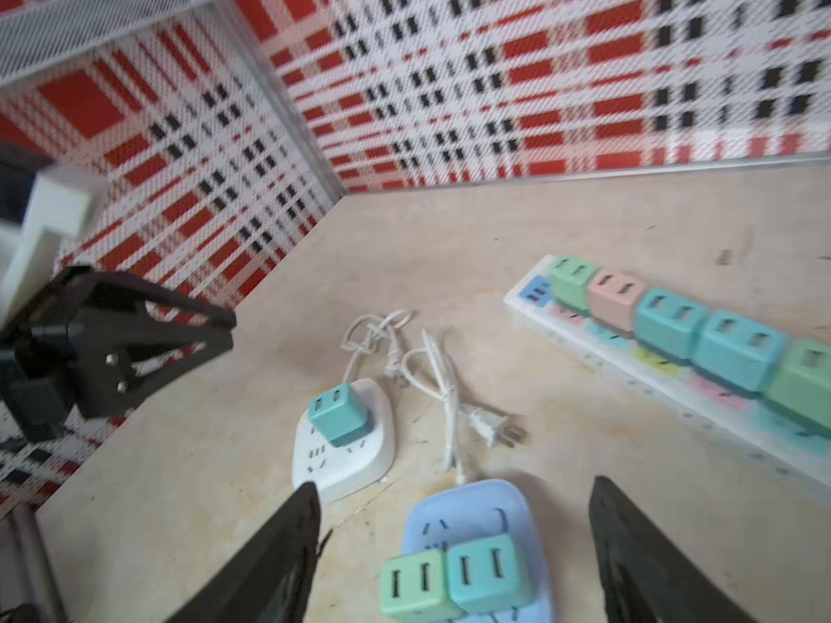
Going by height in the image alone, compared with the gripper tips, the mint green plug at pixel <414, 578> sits lower.
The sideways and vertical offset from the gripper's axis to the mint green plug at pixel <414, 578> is 2.0 cm left and 13.2 cm down.
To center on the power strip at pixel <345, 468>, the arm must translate left.
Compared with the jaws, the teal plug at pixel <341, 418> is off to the left.
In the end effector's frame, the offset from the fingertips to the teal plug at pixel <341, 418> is 9.7 cm left, 13.6 cm down and 17.5 cm forward.
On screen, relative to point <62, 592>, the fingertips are higher.
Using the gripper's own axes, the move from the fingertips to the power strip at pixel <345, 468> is 9.6 cm left, 18.0 cm down and 16.1 cm forward.
